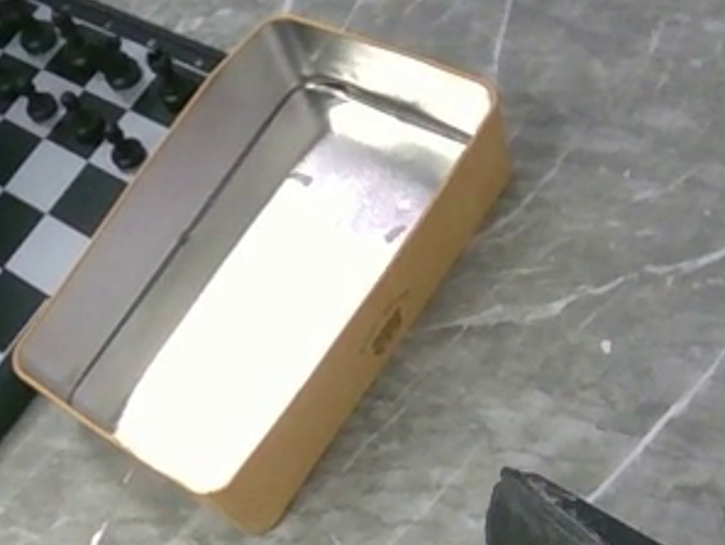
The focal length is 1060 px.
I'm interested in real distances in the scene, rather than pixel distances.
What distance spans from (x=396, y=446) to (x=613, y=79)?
0.179 meters

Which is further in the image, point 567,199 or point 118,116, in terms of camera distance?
point 118,116

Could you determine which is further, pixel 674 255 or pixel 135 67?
pixel 135 67

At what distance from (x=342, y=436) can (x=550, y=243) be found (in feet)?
0.365

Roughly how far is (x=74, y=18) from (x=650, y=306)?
317 mm

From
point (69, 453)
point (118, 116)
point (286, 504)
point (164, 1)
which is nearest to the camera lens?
point (286, 504)

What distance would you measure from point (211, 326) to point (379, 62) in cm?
12.8

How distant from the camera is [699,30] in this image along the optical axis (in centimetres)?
46.3

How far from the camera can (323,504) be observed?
397 millimetres

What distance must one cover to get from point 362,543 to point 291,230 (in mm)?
140

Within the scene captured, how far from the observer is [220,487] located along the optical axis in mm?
355

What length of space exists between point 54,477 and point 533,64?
26.9cm

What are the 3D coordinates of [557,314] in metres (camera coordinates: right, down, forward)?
(0.072, 0.017, 0.415)

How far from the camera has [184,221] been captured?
461mm

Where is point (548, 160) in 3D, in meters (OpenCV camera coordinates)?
(0.073, -0.044, 0.449)

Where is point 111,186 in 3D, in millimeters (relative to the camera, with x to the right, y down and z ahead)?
(-116, -39, 478)

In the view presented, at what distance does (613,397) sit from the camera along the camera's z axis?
393 millimetres

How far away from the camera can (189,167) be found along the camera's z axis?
0.453 m

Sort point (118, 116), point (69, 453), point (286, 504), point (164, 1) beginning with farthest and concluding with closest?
point (164, 1), point (118, 116), point (69, 453), point (286, 504)

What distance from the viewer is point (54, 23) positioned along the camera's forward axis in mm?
515

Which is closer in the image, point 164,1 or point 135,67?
point 135,67

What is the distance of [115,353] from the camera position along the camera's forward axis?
0.443 metres

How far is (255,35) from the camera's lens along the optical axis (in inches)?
17.83
